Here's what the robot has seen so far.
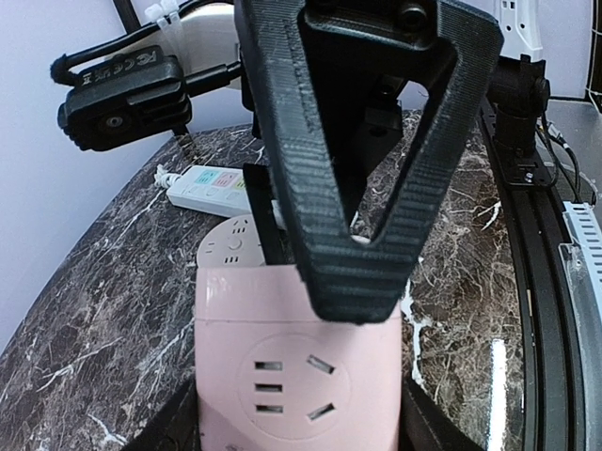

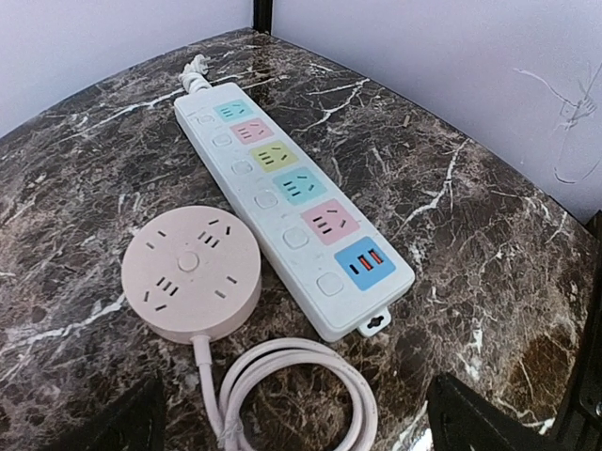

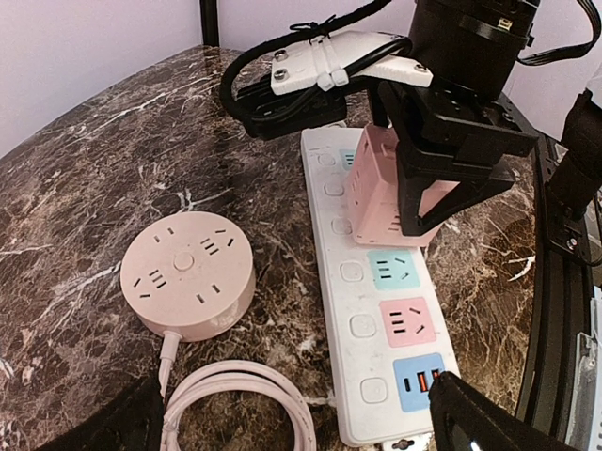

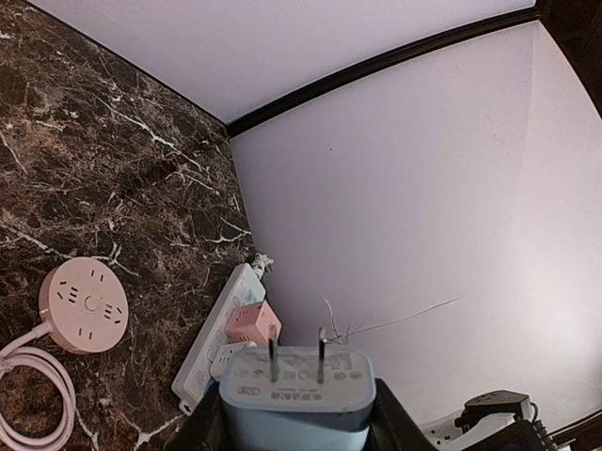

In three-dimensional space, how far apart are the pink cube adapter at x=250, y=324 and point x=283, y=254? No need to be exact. about 14 inches
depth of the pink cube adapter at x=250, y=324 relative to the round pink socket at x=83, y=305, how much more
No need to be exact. about 7 inches
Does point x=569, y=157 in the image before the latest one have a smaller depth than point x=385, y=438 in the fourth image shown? no
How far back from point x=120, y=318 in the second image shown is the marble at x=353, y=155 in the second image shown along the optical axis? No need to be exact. about 5 inches
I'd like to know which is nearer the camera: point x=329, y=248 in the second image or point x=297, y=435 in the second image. point x=297, y=435 in the second image
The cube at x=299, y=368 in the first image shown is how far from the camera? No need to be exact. about 3 inches
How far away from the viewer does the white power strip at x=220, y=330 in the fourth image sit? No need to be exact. about 18 inches
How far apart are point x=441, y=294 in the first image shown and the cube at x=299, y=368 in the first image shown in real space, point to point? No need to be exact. about 10 inches
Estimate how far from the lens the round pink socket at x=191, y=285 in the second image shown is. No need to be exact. about 8 inches
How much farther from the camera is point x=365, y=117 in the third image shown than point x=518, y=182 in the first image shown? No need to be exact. 3 inches
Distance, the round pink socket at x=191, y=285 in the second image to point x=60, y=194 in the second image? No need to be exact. about 8 inches
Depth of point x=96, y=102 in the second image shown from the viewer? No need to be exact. about 15 inches
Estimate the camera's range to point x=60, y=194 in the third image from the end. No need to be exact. about 11 inches
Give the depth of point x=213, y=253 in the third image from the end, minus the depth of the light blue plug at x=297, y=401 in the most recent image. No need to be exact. 6 inches
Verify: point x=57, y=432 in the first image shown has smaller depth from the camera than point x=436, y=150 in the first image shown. no
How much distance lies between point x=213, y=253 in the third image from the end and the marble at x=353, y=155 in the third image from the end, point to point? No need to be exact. about 8 inches
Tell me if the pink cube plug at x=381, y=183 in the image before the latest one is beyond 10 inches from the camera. no
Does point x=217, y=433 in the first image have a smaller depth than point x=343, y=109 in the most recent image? yes
